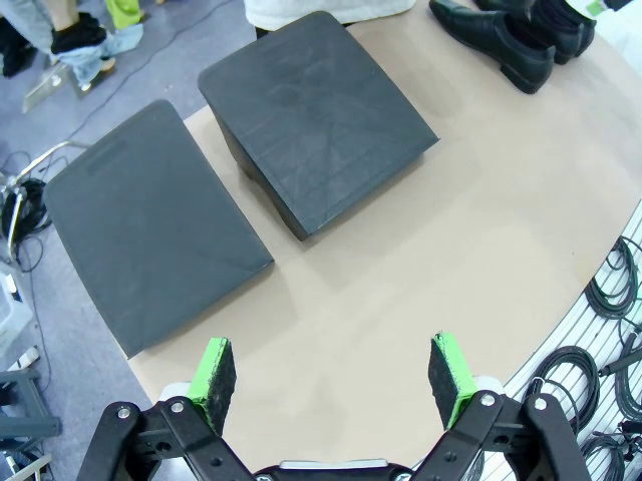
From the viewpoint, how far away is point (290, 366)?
0.430m

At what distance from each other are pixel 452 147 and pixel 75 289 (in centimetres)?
157.1

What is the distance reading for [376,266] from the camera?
0.462 m

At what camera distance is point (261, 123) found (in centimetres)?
41.6

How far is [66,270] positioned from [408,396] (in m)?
1.591

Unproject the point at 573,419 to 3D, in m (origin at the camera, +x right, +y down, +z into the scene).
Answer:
(0.467, 0.325, 0.494)

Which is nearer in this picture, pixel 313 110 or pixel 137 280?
pixel 137 280

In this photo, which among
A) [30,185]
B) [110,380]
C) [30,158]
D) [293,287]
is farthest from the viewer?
[30,158]

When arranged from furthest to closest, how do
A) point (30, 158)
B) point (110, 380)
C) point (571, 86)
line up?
point (30, 158), point (110, 380), point (571, 86)

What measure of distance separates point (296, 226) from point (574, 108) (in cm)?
56.5

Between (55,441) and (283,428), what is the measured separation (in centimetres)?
154.2

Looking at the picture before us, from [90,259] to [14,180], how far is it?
64.85 inches

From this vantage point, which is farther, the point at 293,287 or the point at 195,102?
the point at 195,102

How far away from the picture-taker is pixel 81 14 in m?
1.422

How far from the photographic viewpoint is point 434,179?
49.2 cm

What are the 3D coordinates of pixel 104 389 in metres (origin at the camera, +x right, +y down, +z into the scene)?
(-0.889, 0.603, 1.228)

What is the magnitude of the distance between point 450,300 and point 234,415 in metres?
0.314

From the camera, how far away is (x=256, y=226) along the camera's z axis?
0.481 meters

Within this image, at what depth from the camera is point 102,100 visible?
1628mm

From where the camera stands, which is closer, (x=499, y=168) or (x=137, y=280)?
(x=137, y=280)

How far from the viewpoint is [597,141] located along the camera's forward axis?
0.508m

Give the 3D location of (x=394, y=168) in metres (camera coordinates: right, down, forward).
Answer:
(0.092, -0.092, 0.434)

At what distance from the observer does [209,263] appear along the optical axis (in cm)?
39.5
